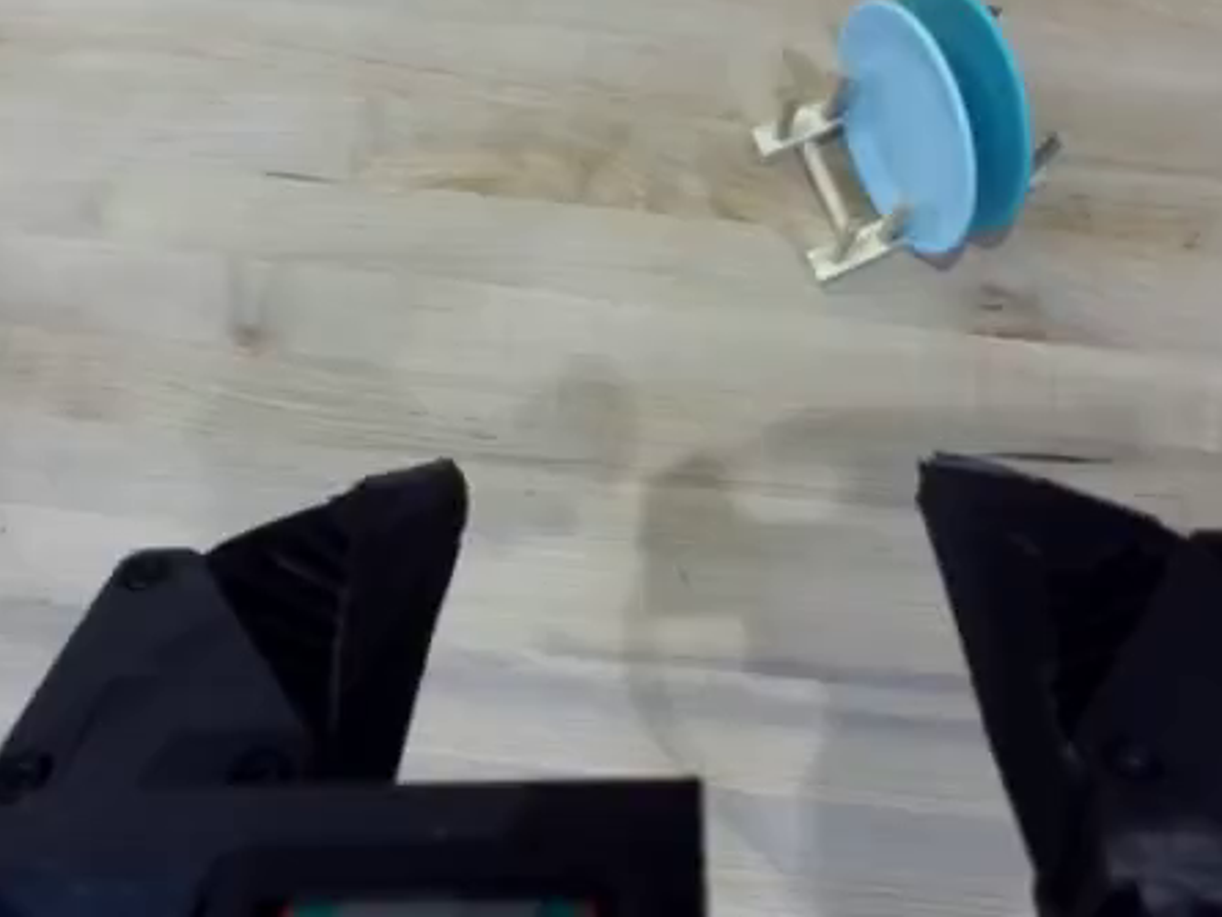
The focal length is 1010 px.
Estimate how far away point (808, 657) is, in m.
0.49
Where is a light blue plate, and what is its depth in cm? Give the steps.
Location: (907, 133)
Endpoints: (869, 0), (942, 253)
Size in pixels = sqrt((942 - 869)^2 + (253 - 0)^2) = 263 px
Actual size ≈ 11.2 cm
Depth = focal length * actual size / size in pixels = 1010 * 11.2 / 263 = 43.0 cm
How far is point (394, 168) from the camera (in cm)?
51.4
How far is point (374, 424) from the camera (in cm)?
50.5
